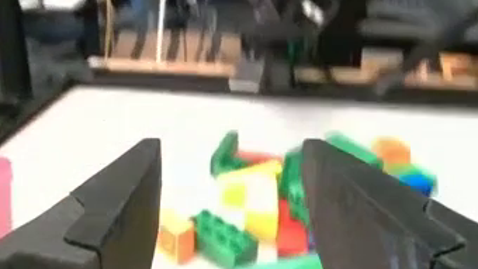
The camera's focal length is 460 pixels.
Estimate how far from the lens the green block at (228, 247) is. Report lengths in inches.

About 14.7 inches

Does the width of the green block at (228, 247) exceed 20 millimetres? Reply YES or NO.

YES

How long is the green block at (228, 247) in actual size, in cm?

About 5.5 centimetres

